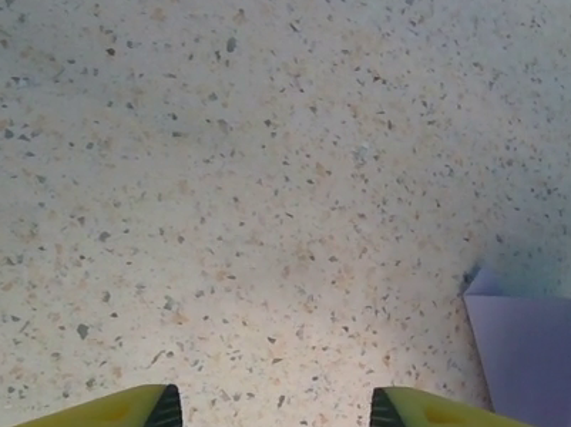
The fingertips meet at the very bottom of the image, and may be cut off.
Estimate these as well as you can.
distance, fingertips to the thin pale-purple paper sheet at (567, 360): 171mm.
